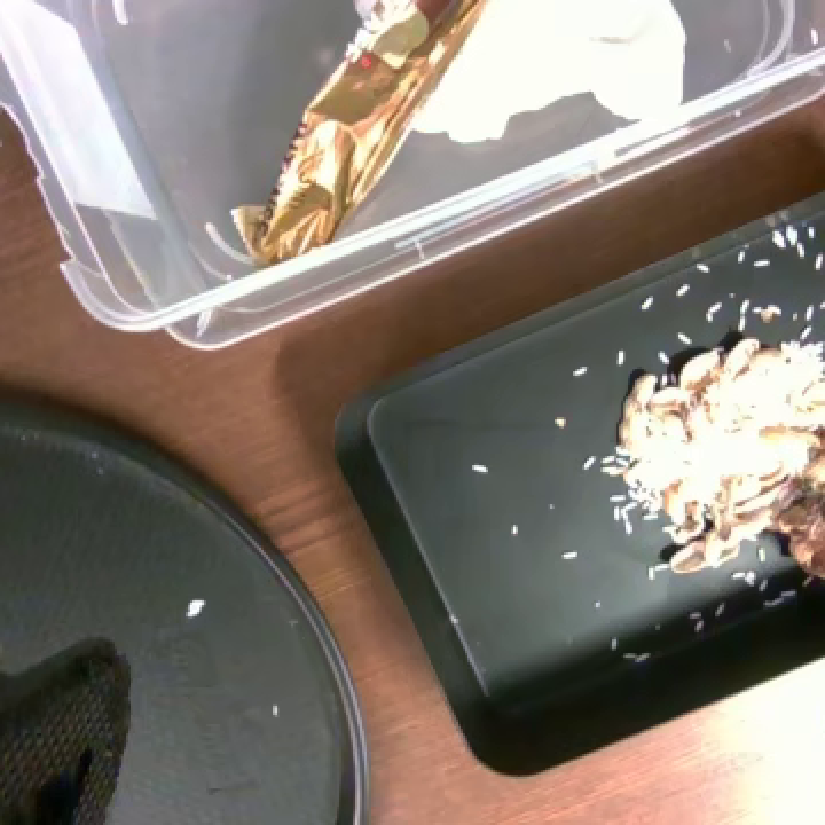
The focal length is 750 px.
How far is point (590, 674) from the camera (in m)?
0.36
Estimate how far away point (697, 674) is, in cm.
34.1
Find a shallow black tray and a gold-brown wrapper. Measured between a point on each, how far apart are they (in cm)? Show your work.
Shallow black tray: at (539, 617), depth: about 35.5 cm
Gold-brown wrapper: at (367, 104), depth: about 28.3 cm
Gap across the image: about 22.7 cm
Depth gap = 35.5 - 28.3 = 7.2 cm
Distance = sqrt(gap across the image^2 + depth gap^2) = sqrt(22.7^2 + 7.2^2) = 23.8 cm
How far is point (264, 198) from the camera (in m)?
0.33
